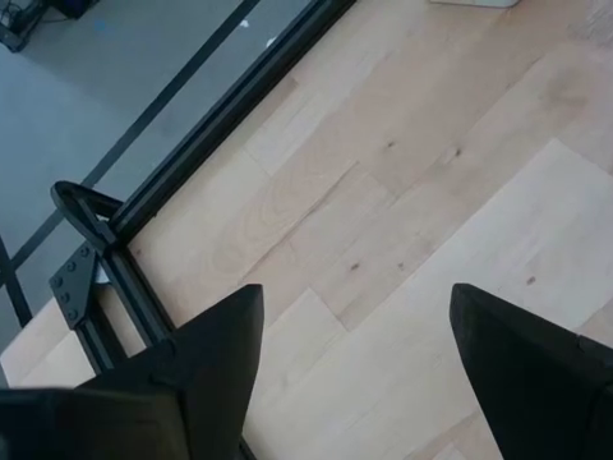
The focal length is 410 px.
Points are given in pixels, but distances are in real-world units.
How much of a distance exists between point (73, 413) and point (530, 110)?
31.8 cm

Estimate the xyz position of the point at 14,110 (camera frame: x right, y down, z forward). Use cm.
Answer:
(-145.0, -59.4, 210.0)

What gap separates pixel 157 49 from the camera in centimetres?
176.2

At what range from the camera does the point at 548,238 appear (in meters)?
0.26

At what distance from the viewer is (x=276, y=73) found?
0.37 meters

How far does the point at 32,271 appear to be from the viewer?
1748 millimetres

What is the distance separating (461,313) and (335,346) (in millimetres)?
210

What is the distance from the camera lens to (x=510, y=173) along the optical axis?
0.910ft

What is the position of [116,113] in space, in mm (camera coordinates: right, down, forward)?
(-797, -492, 1768)

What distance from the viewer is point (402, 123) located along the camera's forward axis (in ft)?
1.04

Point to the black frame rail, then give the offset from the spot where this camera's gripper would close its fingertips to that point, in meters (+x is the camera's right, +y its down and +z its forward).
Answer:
[102, 249], offset (-0.196, -0.002, 0.267)

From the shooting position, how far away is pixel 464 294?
97 mm

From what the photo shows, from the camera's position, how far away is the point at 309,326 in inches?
12.17

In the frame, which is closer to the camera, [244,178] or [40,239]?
[244,178]

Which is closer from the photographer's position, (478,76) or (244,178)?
(478,76)

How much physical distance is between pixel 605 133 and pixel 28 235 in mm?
2085

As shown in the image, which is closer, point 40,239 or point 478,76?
point 478,76

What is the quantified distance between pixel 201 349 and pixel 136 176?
169.6 centimetres
